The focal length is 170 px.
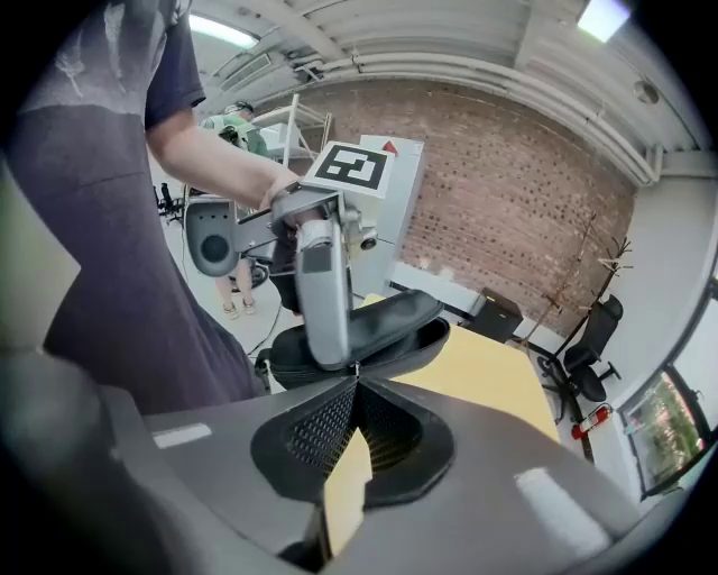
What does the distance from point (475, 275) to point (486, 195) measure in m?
0.826

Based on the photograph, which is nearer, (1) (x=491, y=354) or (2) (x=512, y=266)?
(1) (x=491, y=354)

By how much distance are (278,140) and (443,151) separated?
5.553ft

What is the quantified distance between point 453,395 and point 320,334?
1.027 feet

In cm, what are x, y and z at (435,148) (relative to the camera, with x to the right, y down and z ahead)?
(74.6, -140.0, 129.4)

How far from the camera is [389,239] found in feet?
4.441

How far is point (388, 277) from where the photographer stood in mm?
1790

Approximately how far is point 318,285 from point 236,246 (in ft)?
0.300

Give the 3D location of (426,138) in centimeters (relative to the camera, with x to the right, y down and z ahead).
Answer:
(66.5, -151.7, 128.2)

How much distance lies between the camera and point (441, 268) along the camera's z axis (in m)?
1.779

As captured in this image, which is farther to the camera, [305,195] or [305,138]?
[305,138]

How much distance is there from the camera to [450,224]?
1551mm

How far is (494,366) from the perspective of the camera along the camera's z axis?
1.145 ft

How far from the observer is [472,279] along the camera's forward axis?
1.657m

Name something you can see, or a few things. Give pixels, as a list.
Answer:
- case [376, 327]

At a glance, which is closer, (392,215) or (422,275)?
(392,215)

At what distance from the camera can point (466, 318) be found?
1721mm

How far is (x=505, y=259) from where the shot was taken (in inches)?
55.97
